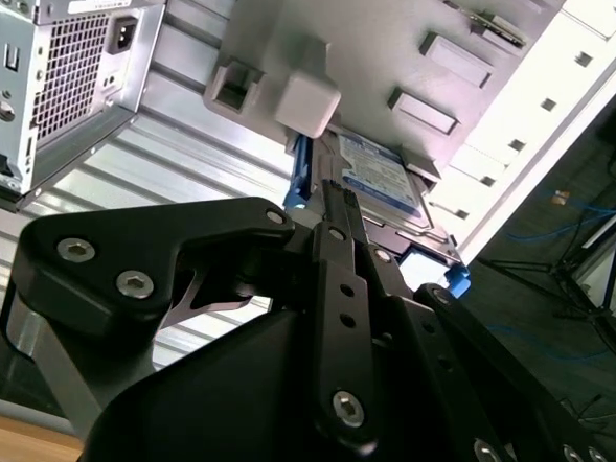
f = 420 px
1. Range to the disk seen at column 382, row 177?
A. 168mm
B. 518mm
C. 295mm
C
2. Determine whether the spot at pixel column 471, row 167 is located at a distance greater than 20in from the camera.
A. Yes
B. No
B
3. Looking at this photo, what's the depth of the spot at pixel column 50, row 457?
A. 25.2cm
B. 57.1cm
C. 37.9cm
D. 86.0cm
D
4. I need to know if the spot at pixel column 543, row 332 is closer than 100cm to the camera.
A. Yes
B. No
B
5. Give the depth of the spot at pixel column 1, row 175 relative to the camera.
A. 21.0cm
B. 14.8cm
A
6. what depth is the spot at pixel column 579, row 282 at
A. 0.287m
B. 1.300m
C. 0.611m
B
